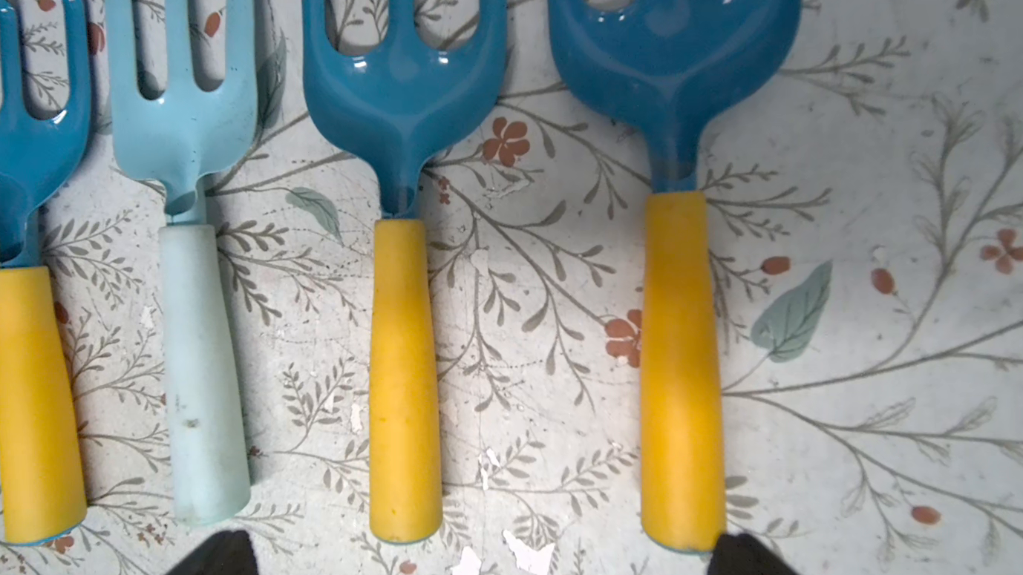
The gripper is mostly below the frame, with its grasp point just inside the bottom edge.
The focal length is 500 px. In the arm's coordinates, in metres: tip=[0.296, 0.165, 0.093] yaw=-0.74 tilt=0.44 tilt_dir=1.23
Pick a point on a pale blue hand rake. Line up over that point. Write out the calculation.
Pale blue hand rake: pixel (184, 133)
Going straight down, the gripper lands at: (536, 409)
Offset right in the image ≈ -0.132 m
Offset up in the image ≈ 0.094 m
Image right, in the arm's axes = (cos(yaw), sin(yaw)) = (cos(-0.74), sin(-0.74)) = (0.738, -0.674)
Image up, in the arm's axes = (-sin(yaw), cos(yaw)) = (0.674, 0.738)
Move = offset right · image right + offset up · image up = -0.132 · (0.738, -0.674) + 0.094 · (0.674, 0.738) = (-0.034, 0.158) m
Goal = tip + move = (0.296, 0.165) + (-0.034, 0.158) = (0.262, 0.323) m
Length of the move = √((-0.034)² + 0.158²) = 0.162 m
Lined up already (within 0.02 m)? 0.162 ≥ 0.02, so no
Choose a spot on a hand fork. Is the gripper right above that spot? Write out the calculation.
Hand fork: pixel (659, 62)
Going straight down, the gripper lands at: (536, 409)
Offset right in the image ≈ 0.039 m
Offset up in the image ≈ 0.109 m
Image right, in the arm's axes = (cos(yaw), sin(yaw)) = (cos(-0.74), sin(-0.74)) = (0.738, -0.674)
Image up, in the arm's axes = (-sin(yaw), cos(yaw)) = (0.674, 0.738)
Move = offset right · image right + offset up · image up = 0.039 · (0.738, -0.674) + 0.109 · (0.674, 0.738) = (0.102, 0.054) m
Goal = tip + move = (0.296, 0.165) + (0.102, 0.054) = (0.398, 0.219) m
Length of the move = √(0.102² + 0.054²) = 0.115 m
Lined up (within 0.02 m)? 0.115 ≥ 0.02, so no
